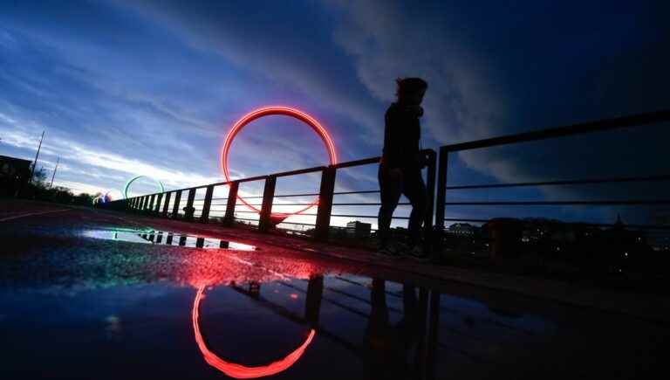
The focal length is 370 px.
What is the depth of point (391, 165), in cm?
375.0
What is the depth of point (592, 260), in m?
2.924
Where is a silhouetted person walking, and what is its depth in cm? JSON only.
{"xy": [402, 165], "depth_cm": 372.8}
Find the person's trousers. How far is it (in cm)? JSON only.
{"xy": [392, 201], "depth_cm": 375.0}
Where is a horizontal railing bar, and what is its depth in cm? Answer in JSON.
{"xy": [566, 131], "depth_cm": 316.9}
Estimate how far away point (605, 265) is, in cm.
285.1
